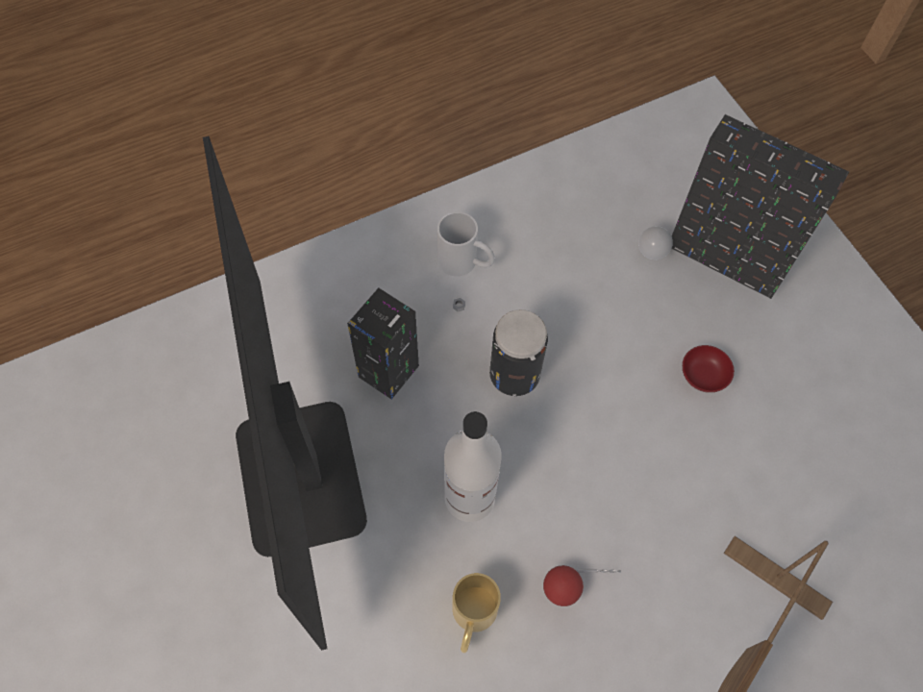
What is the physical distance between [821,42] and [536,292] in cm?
158.2

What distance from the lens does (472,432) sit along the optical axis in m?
1.132

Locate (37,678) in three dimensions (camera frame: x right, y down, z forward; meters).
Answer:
(-0.583, 0.456, 1.284)

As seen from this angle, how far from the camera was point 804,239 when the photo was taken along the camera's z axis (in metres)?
1.409

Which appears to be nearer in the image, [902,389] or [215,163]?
[215,163]

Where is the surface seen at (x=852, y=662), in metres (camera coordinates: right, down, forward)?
(0.547, 0.443, 1.307)

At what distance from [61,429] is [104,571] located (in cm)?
24.3

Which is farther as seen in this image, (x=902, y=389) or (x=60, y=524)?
(x=902, y=389)

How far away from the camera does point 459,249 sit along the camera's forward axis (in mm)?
1503

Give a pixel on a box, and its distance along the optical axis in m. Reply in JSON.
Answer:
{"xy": [754, 205], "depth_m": 1.409}

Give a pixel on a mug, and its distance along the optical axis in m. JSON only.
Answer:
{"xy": [475, 605], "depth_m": 1.332}

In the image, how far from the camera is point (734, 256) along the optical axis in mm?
1531

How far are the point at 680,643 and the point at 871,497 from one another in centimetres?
37.9

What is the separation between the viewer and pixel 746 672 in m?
1.107

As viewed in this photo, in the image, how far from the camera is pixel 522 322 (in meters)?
1.371

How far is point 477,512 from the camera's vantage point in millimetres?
1351

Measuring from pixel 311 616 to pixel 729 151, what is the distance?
859mm

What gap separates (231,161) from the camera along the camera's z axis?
2418mm

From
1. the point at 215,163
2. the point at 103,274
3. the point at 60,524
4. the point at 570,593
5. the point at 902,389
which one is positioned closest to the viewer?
the point at 215,163
